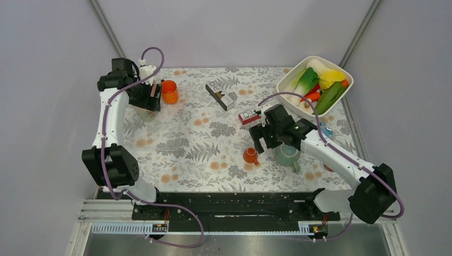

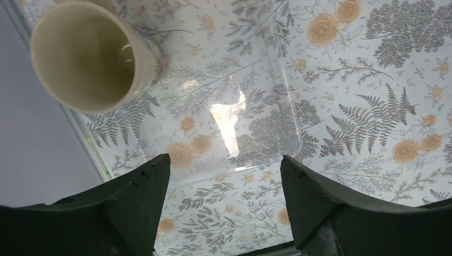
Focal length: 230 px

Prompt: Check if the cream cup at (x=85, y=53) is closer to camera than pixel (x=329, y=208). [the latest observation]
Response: Nope

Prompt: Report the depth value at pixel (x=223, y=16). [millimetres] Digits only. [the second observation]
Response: 310

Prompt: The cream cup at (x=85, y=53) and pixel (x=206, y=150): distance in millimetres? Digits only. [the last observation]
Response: 208

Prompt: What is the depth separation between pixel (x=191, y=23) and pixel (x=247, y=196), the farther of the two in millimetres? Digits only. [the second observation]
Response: 80

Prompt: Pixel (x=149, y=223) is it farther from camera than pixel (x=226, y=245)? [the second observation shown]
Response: Nope

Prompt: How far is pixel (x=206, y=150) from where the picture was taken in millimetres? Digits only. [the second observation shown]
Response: 369

